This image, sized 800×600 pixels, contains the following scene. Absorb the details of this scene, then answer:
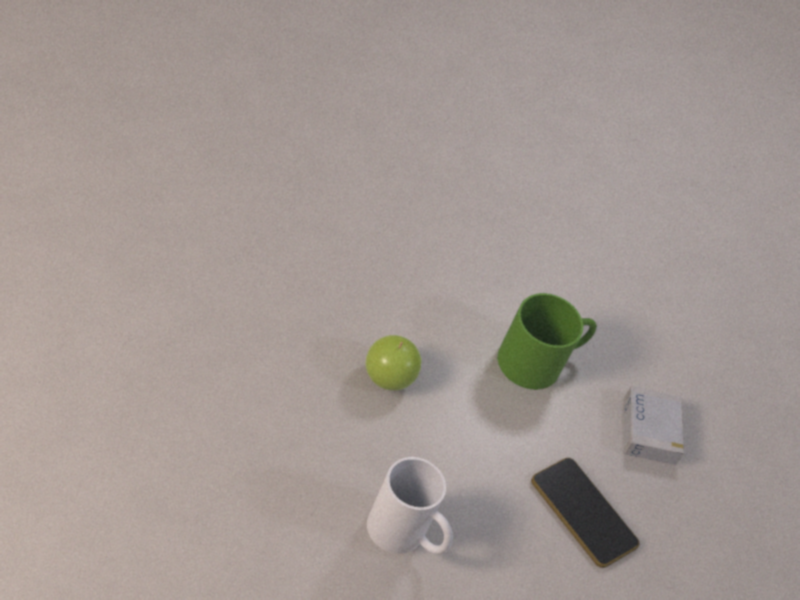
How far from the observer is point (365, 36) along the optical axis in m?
2.411

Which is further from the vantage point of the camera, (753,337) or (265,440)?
(753,337)

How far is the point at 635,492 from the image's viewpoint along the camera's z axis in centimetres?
200.9

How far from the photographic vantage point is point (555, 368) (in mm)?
2042

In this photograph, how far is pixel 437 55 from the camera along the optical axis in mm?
2424

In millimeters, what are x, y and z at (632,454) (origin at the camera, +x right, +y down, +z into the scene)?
(295, 196, 2039)

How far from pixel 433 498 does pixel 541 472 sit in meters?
0.185

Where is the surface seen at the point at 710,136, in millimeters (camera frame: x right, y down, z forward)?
(475, -250, 2461)

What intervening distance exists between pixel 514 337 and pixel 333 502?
324 millimetres

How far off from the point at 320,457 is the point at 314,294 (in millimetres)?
249

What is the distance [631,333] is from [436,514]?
0.491 m

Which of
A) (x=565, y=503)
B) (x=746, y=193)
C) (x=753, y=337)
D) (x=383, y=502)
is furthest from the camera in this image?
(x=746, y=193)

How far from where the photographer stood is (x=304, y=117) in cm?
227.4

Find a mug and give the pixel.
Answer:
(404,520)

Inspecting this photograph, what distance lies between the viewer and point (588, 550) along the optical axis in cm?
192.9

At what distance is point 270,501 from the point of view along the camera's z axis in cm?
187.3

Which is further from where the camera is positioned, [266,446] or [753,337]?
[753,337]

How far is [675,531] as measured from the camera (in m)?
1.987

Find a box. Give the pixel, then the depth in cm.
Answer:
(653, 425), 204.5 cm
